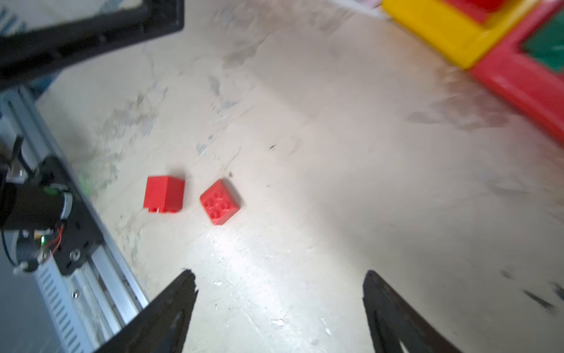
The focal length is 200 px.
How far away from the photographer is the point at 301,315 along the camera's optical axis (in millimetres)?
209

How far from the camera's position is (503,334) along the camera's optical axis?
0.17 metres

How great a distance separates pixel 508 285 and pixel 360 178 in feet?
0.49

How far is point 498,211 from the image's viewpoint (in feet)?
0.62

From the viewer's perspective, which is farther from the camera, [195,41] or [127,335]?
[195,41]

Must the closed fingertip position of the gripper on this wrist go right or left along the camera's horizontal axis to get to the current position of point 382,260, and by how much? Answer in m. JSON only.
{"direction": "right", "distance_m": 0.107}

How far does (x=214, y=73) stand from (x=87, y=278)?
13.15 inches

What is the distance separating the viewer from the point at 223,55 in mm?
311

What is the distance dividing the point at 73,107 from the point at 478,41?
59.9cm

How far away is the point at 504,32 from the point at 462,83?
0.05 metres

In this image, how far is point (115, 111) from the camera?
34.1 centimetres

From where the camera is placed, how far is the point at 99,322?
0.26 meters

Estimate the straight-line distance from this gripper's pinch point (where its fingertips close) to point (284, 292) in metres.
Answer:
0.14

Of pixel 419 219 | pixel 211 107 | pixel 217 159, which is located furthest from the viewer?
pixel 211 107

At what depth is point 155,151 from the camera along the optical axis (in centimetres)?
30.2

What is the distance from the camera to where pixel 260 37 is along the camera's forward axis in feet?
0.99

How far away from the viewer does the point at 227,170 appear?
0.872 feet

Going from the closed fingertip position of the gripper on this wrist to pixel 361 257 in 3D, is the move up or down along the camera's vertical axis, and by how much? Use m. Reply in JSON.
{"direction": "down", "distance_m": 0.031}

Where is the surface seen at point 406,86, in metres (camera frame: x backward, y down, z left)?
(-0.234, -0.096, -0.151)

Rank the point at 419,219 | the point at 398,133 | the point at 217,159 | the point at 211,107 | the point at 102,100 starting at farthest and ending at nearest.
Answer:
the point at 102,100, the point at 211,107, the point at 217,159, the point at 398,133, the point at 419,219

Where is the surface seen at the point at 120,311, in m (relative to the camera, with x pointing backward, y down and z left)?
(-0.258, 0.168, 0.207)

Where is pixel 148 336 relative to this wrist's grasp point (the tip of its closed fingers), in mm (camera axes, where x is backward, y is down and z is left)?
(31, -2, 41)

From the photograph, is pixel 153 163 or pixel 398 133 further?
pixel 153 163

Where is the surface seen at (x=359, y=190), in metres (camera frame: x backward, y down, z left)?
(-0.221, 0.018, -0.090)

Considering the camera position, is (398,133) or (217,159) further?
(217,159)

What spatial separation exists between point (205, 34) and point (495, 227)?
444mm

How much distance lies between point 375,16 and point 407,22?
0.06 metres
